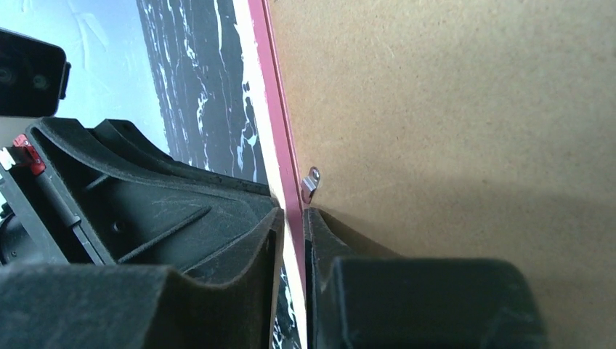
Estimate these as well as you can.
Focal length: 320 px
| depth margin point x=356, y=52 over point x=528, y=118 | 3.8 centimeters. |
| greater camera distance (point x=203, y=37, point x=527, y=158) | Point x=203, y=37. |
| more distant: point x=59, y=190 or point x=249, y=246 | Point x=59, y=190. |
| point x=442, y=78 z-depth | 8.0 centimeters. |
